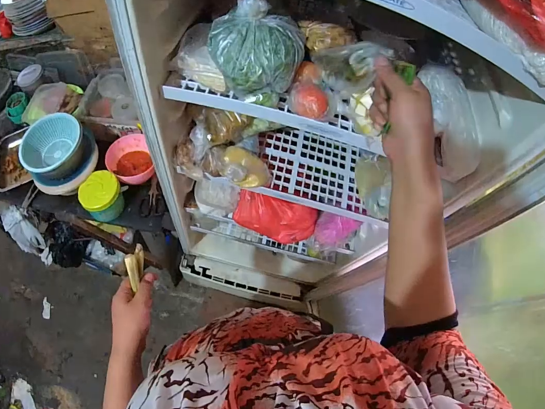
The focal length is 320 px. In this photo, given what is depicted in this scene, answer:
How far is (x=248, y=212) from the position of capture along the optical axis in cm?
73.2

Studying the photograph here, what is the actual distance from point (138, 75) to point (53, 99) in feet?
2.256

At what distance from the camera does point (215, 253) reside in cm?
113.4

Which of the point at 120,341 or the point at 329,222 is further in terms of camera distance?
the point at 329,222

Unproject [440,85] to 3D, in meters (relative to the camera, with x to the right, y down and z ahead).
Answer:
(0.234, -0.164, 0.371)

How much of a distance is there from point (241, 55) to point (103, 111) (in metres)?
0.701

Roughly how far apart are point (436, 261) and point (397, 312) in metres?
0.081

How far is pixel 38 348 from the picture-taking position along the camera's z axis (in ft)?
3.578

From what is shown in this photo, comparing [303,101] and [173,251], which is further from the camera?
[173,251]

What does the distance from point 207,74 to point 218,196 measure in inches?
15.27

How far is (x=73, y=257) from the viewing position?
1.074 meters

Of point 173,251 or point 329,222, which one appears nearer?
point 329,222

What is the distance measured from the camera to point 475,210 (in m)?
0.377

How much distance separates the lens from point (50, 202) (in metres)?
0.775

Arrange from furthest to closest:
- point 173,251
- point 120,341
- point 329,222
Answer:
point 173,251
point 329,222
point 120,341

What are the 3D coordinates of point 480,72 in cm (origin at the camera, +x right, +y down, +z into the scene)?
(33.2, -20.9, 38.7)

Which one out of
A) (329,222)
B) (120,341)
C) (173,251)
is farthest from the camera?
(173,251)

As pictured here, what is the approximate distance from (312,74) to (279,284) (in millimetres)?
899

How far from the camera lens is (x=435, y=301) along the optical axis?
34.0cm

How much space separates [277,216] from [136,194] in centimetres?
42.1

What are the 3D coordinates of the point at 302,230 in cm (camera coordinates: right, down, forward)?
(7.1, 6.1, 76.0)

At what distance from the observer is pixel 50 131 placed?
72.0cm

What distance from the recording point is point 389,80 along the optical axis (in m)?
0.330
